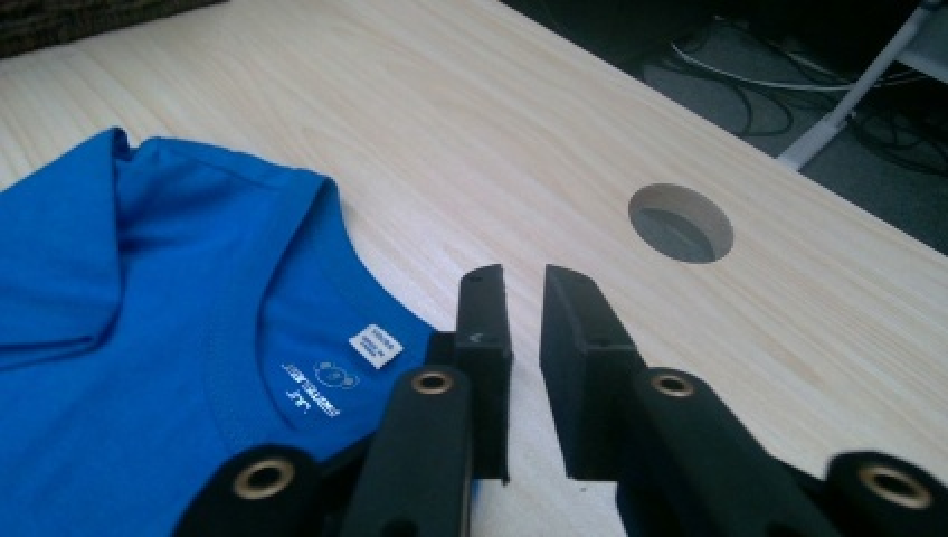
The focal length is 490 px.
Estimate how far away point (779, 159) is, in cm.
144.5
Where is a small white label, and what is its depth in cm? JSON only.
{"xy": [376, 345], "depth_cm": 16.9}
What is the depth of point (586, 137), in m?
0.258
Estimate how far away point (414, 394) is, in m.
0.066
